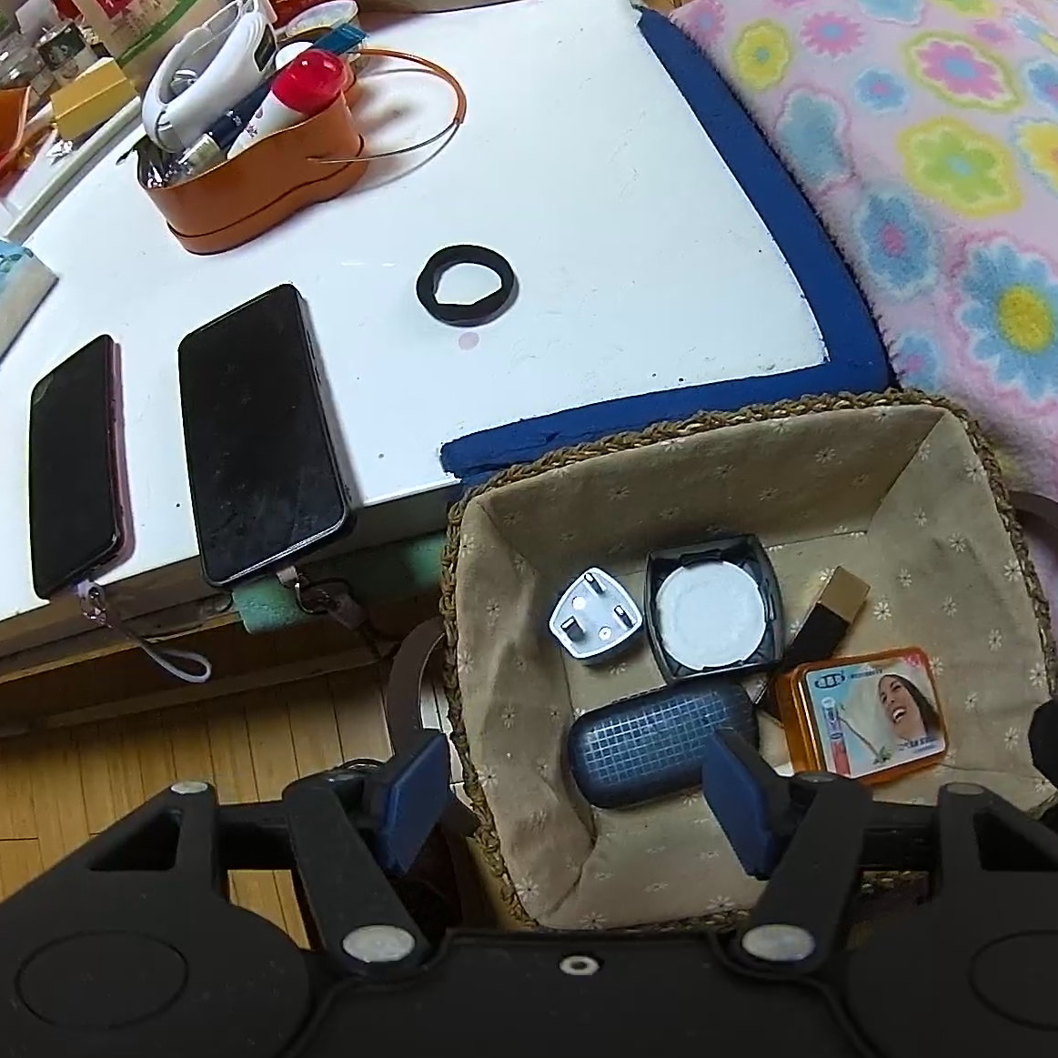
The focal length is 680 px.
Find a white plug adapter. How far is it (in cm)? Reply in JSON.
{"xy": [592, 621], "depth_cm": 30.7}
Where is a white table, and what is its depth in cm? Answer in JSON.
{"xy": [622, 176], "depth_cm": 33.7}
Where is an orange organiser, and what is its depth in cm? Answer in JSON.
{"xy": [258, 185], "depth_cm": 31.4}
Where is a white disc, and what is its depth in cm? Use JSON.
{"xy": [709, 617], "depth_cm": 31.8}
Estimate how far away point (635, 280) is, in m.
0.315
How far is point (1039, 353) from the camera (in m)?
0.224
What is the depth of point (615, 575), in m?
0.325
